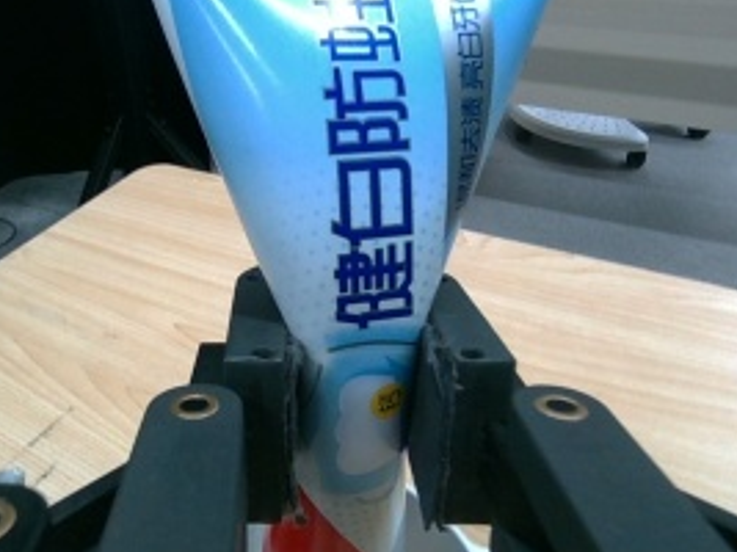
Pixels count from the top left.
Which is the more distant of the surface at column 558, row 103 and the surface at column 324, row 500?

surface at column 558, row 103

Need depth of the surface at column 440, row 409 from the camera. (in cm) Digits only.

7.8

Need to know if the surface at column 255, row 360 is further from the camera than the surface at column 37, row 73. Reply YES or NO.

NO

